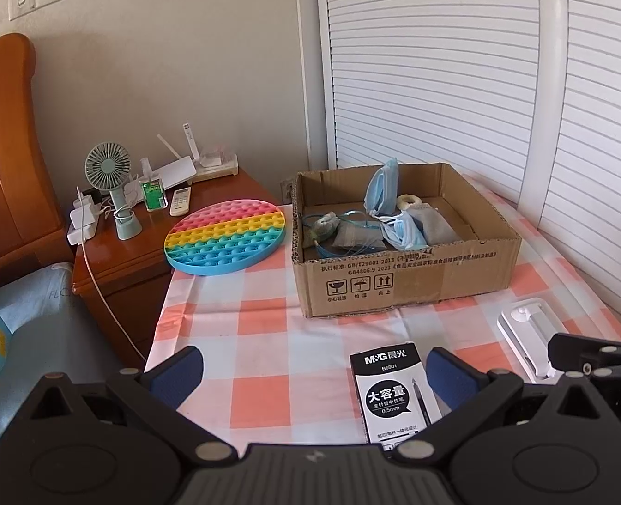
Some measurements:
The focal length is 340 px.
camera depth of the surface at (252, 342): 0.355 m.
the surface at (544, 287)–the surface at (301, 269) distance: 0.314 m.
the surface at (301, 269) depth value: 0.332 m.
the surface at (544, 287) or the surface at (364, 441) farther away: The surface at (544, 287).
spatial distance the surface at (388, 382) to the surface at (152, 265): 0.523 m.
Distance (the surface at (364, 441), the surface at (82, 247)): 0.712 m.
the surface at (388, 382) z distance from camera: 0.275 m.
